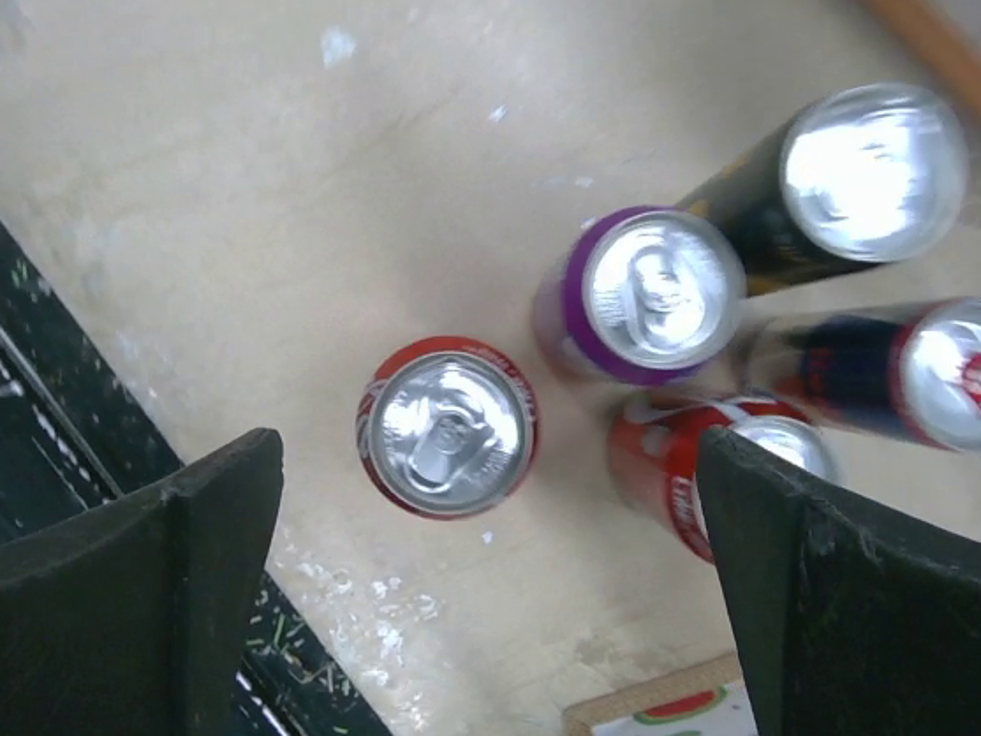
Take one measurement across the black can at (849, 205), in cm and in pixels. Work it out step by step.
Actual size ≈ 5.2 cm
Endpoints: (788, 122), (891, 261)
Size in the image = sqrt((891 - 788)^2 + (261 - 122)^2) = 173 px
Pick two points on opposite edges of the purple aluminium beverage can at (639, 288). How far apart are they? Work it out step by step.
Actual size ≈ 6.1 cm
Endpoints: (626, 383), (652, 207)
Size in the image = sqrt((652 - 626)^2 + (383 - 207)^2) = 178 px
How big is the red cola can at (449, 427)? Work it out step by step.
Actual size ≈ 6.1 cm
Endpoints: (356, 427), (538, 427)
Size in the image = 538 - 356 = 182 px
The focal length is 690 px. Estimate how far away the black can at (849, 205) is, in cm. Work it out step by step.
Depth = focal length * actual size / size in the image = 690 * 5.2 / 173 = 20.7 cm
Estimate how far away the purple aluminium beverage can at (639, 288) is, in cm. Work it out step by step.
Depth = focal length * actual size / size in the image = 690 * 6.1 / 178 = 23.6 cm
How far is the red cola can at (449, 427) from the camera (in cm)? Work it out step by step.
Depth = focal length * actual size / size in the image = 690 * 6.1 / 182 = 23.1 cm
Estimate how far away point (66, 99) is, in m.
0.328
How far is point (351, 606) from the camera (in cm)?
34.3
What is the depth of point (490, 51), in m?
0.343
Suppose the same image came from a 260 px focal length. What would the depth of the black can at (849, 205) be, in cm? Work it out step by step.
Depth = focal length * actual size / size in the image = 260 * 5.2 / 173 = 7.8 cm
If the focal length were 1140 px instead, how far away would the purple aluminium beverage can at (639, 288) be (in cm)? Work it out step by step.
Depth = focal length * actual size / size in the image = 1140 * 6.1 / 178 = 39.1 cm
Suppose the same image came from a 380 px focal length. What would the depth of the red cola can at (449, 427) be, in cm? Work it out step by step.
Depth = focal length * actual size / size in the image = 380 * 6.1 / 182 = 12.7 cm
